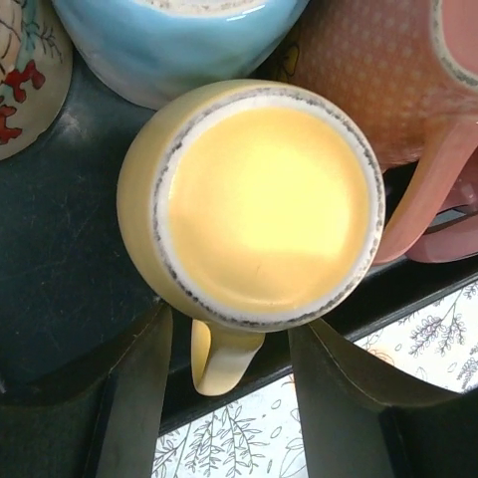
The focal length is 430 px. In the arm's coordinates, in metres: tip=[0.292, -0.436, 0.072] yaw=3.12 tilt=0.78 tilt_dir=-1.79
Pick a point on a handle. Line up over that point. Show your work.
Handle: pixel (220, 363)
Going straight down, the gripper lands at: (232, 297)
Gap right in the picture ≈ -0.007 m
Gap up in the picture ≈ -0.018 m
Picture right, in the arm's axes = (cos(yaw), sin(yaw)) = (cos(3.12), sin(3.12)) = (-1.000, 0.022)
Picture up, in the arm's axes = (-sin(yaw), cos(yaw)) = (-0.022, -1.000)
Move = gap right * picture right + gap up * picture up = -0.007 * (-1.000, 0.022) + (-0.018) * (-0.022, -1.000) = (0.007, 0.018) m
New position = tip + move = (0.292, -0.436) + (0.007, 0.018) = (0.299, -0.418) m
Distance to move = sqrt(0.007^2 + 0.018^2) = 0.019 m
Lined up before the move (within 0.02 m)? 0.019 < 0.02, so yes
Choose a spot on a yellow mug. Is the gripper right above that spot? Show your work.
Yellow mug: pixel (267, 204)
Going straight down, the gripper lands at: (232, 297)
Gap right in the picture ≈ -0.002 m
Gap up in the picture ≈ 0.033 m
Picture right, in the arm's axes = (cos(yaw), sin(yaw)) = (cos(3.12), sin(3.12)) = (-1.000, 0.022)
Picture up, in the arm's axes = (-sin(yaw), cos(yaw)) = (-0.022, -1.000)
Move = gap right * picture right + gap up * picture up = -0.002 * (-1.000, 0.022) + 0.033 * (-0.022, -1.000) = (0.001, -0.033) m
New position = tip + move = (0.292, -0.436) + (0.001, -0.033) = (0.293, -0.469) m
Distance to move = sqrt(0.001^2 + (-0.033)^2) = 0.033 m
Lined up (within 0.02 m)? 0.033 >= 0.02, so no
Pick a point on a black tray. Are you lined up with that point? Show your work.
Black tray: pixel (14, 299)
Going straight down, the gripper lands at: (232, 297)
Gap right in the picture ≈ -0.087 m
Gap up in the picture ≈ -0.011 m
Picture right, in the arm's axes = (cos(yaw), sin(yaw)) = (cos(3.12), sin(3.12)) = (-1.000, 0.022)
Picture up, in the arm's axes = (-sin(yaw), cos(yaw)) = (-0.022, -1.000)
Move = gap right * picture right + gap up * picture up = -0.087 * (-1.000, 0.022) + (-0.011) * (-0.022, -1.000) = (0.087, 0.009) m
New position = tip + move = (0.292, -0.436) + (0.087, 0.009) = (0.379, -0.427) m
Distance to move = sqrt(0.087^2 + 0.009^2) = 0.087 m
Lined up (within 0.02 m)? 0.087 >= 0.02, so no
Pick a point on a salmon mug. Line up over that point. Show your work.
Salmon mug: pixel (373, 90)
Going straight down, the gripper lands at: (232, 297)
Gap right in the picture ≈ 0.036 m
Gap up in the picture ≈ 0.065 m
Picture right, in the arm's axes = (cos(yaw), sin(yaw)) = (cos(3.12), sin(3.12)) = (-1.000, 0.022)
Picture up, in the arm's axes = (-sin(yaw), cos(yaw)) = (-0.022, -1.000)
Move = gap right * picture right + gap up * picture up = 0.036 * (-1.000, 0.022) + 0.065 * (-0.022, -1.000) = (-0.037, -0.064) m
New position = tip + move = (0.292, -0.436) + (-0.037, -0.064) = (0.255, -0.500) m
Distance to move = sqrt((-0.037)^2 + (-0.064)^2) = 0.074 m
Lined up before the move (within 0.02 m)? 0.074 >= 0.02, so no
